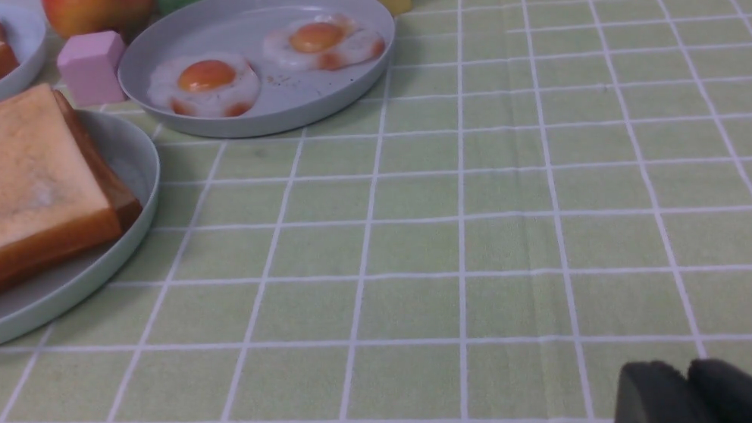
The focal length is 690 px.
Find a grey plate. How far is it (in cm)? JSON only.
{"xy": [226, 23], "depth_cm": 54.1}
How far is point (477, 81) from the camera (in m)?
0.456
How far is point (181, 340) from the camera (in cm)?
31.6
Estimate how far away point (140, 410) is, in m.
0.290
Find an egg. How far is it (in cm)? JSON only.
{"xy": [324, 42], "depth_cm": 49.6}
